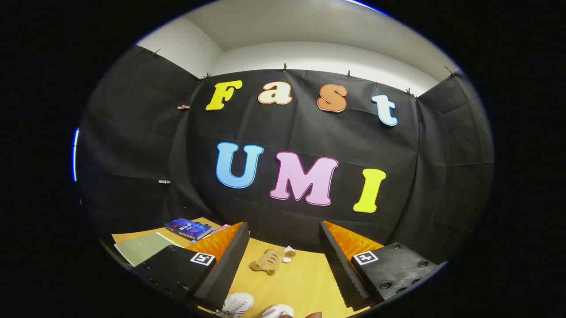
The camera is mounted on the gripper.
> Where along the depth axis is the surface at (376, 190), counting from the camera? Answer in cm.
71.9 cm
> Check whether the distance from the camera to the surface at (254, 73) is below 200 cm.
Yes
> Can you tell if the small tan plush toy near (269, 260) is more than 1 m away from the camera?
No
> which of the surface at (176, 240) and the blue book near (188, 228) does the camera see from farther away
The blue book near (188, 228)
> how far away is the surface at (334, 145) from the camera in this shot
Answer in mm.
787 mm
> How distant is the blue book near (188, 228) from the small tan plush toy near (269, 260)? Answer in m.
0.489 m
